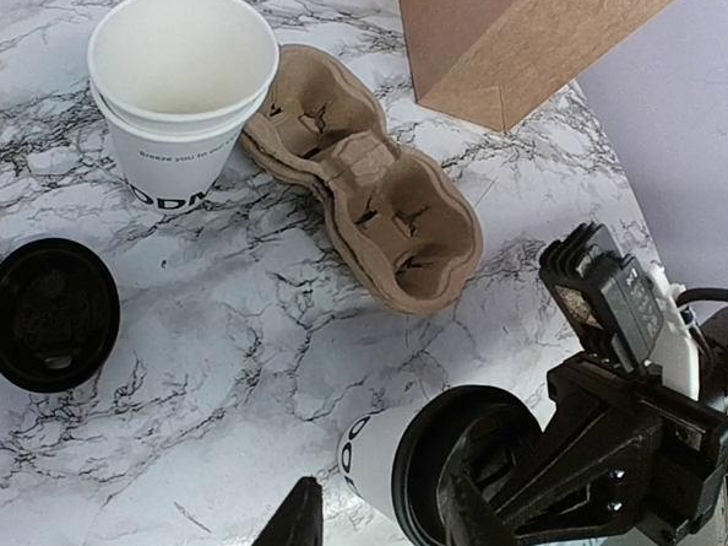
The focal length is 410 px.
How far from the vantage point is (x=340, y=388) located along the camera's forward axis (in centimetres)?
27.2

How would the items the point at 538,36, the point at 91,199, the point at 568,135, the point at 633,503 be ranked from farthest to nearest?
the point at 568,135 > the point at 538,36 > the point at 91,199 > the point at 633,503

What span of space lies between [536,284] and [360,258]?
0.734 feet

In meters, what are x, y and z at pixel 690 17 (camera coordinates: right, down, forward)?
(0.515, -0.411, 0.428)

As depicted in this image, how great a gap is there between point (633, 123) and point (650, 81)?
0.268ft

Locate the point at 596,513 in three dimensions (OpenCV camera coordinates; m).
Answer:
(0.105, 0.110, 0.146)

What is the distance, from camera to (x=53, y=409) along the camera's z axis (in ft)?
0.622

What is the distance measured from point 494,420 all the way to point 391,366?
13.0 cm

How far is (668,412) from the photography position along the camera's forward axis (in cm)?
13.1

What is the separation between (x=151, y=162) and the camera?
0.180 metres

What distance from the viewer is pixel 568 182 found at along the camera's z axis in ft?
1.534

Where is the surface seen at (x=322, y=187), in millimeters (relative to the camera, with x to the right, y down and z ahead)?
(-26, -54, 258)

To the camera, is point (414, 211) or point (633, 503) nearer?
point (633, 503)

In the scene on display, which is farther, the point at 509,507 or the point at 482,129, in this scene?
the point at 482,129

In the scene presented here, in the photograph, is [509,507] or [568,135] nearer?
[509,507]

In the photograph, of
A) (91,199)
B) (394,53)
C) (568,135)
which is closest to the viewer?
(91,199)

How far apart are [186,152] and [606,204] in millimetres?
530

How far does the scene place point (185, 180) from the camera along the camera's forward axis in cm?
20.6

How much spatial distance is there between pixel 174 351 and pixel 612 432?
0.237 meters

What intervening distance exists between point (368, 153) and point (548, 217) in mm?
260

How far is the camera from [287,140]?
0.295 m

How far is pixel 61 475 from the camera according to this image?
0.590 feet

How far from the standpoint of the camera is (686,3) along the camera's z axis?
1.388 feet
